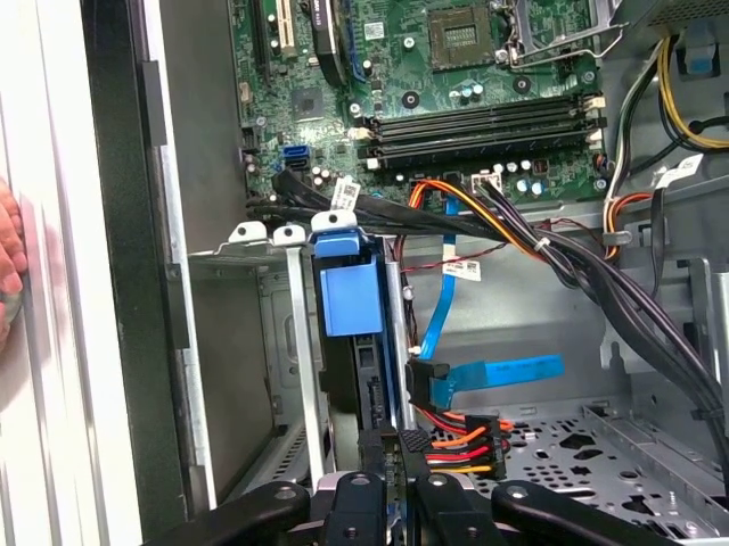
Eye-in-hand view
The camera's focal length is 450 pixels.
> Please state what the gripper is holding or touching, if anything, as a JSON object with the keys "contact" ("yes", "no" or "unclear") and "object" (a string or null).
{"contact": "unclear", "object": null}
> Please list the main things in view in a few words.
Computer case, green circuit board, memory slots, cables, blue pull tab, black gripper, part of a hand.
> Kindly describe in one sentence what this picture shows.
The picture shows a black gripper reaching into an open metal computer case that contains a green circuit board, bundled cables and a blue-fronted part in a bay, with part of a person's hand at the left edge.
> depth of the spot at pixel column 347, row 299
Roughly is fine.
173 millimetres
